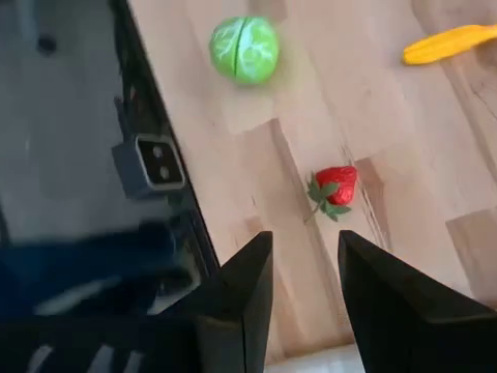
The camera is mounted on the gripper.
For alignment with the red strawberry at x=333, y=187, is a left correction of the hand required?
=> No.
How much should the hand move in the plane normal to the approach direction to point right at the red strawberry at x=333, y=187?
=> Go 27 mm right and 25 mm down.
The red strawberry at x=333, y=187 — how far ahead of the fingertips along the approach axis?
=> 119 mm or so.
